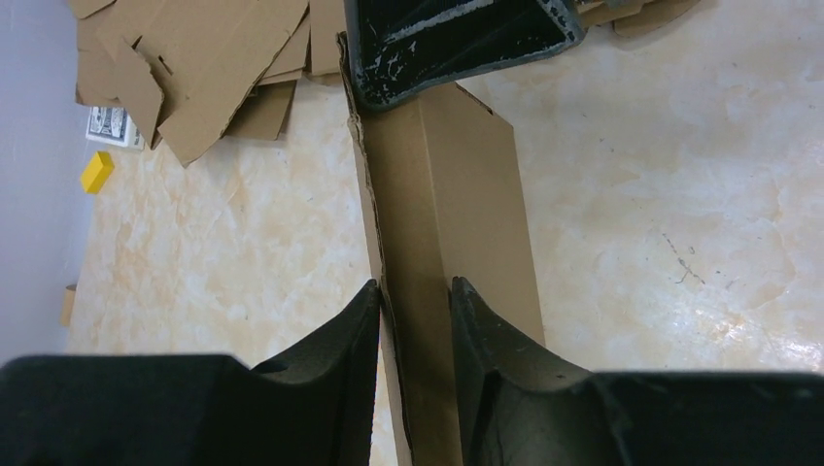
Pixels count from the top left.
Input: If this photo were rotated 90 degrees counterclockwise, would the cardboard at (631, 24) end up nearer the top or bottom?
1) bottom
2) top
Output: 2
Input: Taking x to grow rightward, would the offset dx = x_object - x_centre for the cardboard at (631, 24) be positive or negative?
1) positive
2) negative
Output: 1
